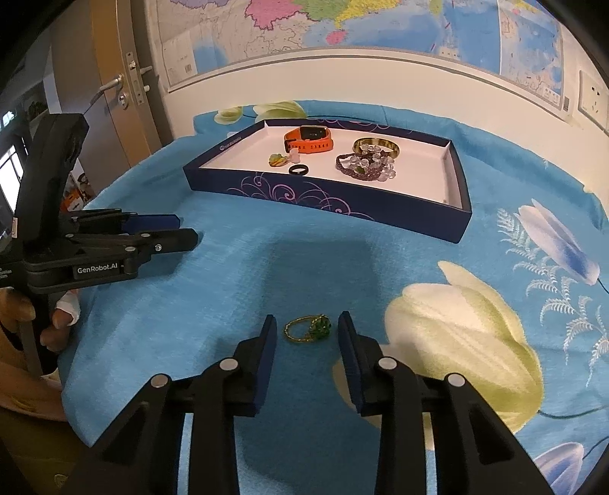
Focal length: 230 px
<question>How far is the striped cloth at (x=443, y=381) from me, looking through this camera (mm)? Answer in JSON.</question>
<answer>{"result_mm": null}</answer>
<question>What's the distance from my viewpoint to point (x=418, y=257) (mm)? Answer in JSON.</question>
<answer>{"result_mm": 153}</answer>
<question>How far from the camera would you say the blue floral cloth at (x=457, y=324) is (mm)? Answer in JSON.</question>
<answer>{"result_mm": 115}</answer>
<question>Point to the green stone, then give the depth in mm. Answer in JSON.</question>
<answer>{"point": [323, 327], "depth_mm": 121}</answer>
